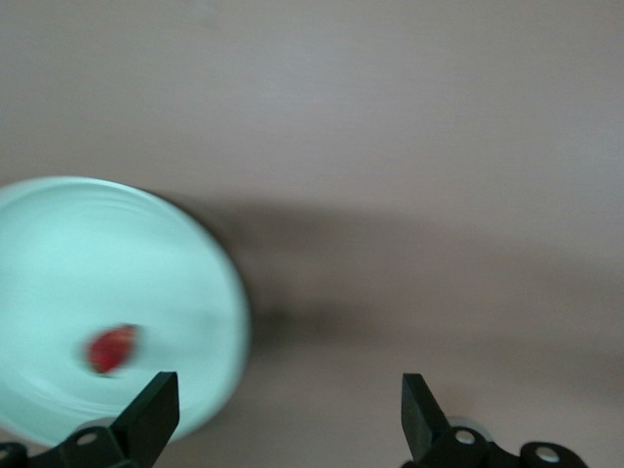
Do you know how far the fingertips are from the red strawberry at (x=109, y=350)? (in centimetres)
It's 16.0 centimetres.

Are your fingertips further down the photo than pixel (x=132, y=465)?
Nope.

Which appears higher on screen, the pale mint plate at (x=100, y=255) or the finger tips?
In the image, the pale mint plate at (x=100, y=255) appears higher than the finger tips.

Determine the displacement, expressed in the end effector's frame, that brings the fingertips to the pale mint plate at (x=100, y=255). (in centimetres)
Go 14.0 centimetres left, 4.1 centimetres up and 10.2 centimetres forward.

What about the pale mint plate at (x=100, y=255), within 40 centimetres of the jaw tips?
Yep

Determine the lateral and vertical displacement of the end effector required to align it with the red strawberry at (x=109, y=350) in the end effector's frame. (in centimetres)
To center the red strawberry at (x=109, y=350) on the tool axis, the gripper moves 13.0 centimetres left and 2.2 centimetres down.

